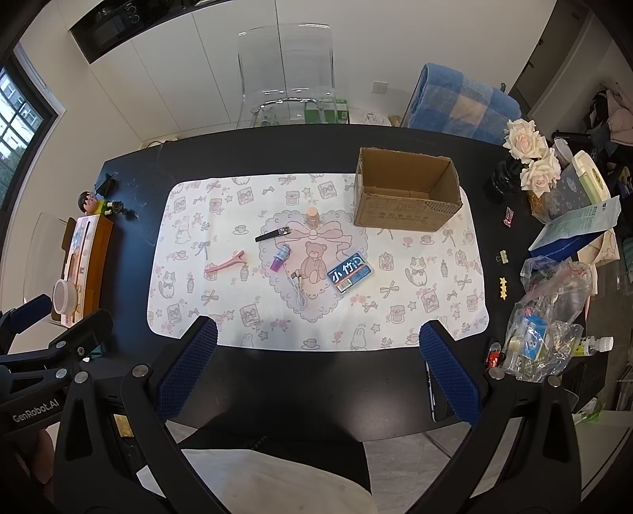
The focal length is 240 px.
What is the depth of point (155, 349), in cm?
44.6
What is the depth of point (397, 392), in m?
0.402
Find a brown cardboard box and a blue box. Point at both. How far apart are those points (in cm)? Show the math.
Brown cardboard box: pixel (400, 189), depth ≈ 51.5 cm
Blue box: pixel (352, 270), depth ≈ 48.7 cm
Gap across the image ≈ 21.6 cm
Depth gap = 51.5 - 48.7 = 2.8 cm
Distance = √(gap across the image² + depth gap²) = √(21.6² + 2.8²) = 21.8 cm
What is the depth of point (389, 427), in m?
0.377
